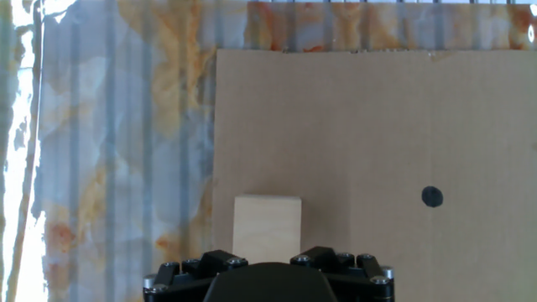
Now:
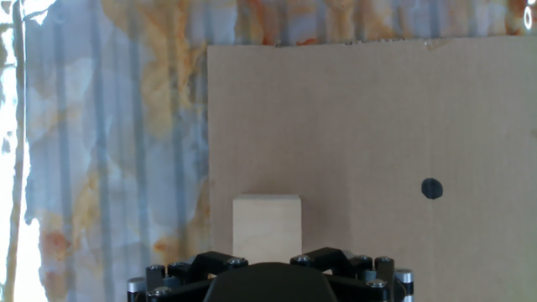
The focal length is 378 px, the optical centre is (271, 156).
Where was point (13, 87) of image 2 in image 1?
[29, 82]
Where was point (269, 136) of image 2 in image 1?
[273, 138]
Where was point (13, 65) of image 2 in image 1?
[31, 61]
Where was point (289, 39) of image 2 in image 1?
[296, 46]
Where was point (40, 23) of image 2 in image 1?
[59, 22]
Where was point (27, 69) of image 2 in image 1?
[43, 65]
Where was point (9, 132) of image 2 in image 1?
[22, 124]
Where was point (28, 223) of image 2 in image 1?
[36, 215]
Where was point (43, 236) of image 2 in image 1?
[49, 227]
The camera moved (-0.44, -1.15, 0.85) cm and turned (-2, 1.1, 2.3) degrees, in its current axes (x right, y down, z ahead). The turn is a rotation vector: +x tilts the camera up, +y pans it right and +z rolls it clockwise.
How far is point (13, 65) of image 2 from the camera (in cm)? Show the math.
Same point in image 1: (31, 61)
Lens distortion: small
Corrected for the turn = (31, 61) rotated by (2, -1.1, -2.3) degrees = (14, 56)
Parallax in y = 56 - 65 = -9 px, too small to triangulate
Depth by eye ≈ 40.6 cm
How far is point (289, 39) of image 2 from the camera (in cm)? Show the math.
Same point in image 1: (296, 46)
Lens distortion: small
Corrected for the turn = (296, 46) rotated by (2, -1.1, -2.3) degrees = (284, 31)
Parallax in y = 31 - 39 = -8 px, too small to triangulate
Depth by eye ≈ 40.5 cm
